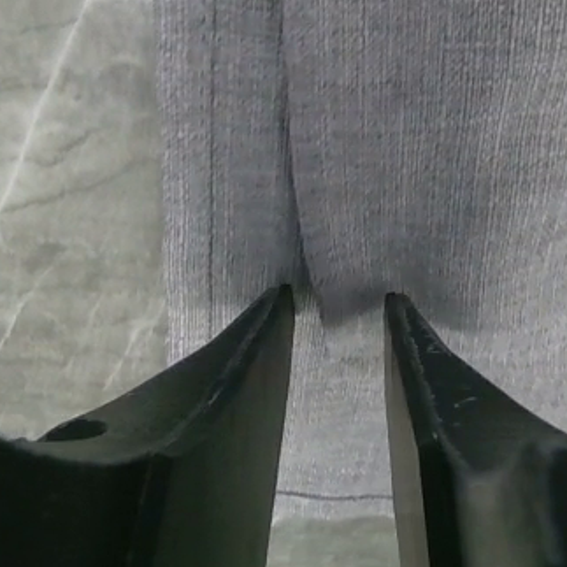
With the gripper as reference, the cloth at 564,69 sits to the right.
